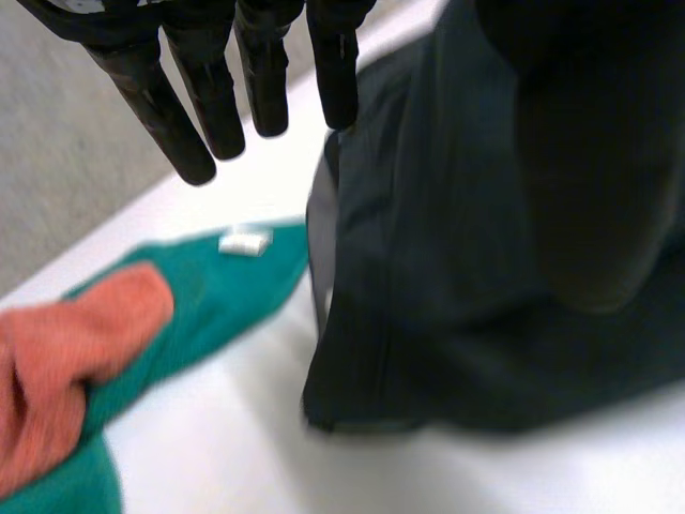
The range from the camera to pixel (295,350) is 0.26 metres.
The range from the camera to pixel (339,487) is 0.19 metres.
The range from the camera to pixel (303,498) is 0.19 metres.
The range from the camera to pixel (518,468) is 0.17 metres.
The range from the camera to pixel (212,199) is 0.50 metres.
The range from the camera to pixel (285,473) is 0.21 metres.
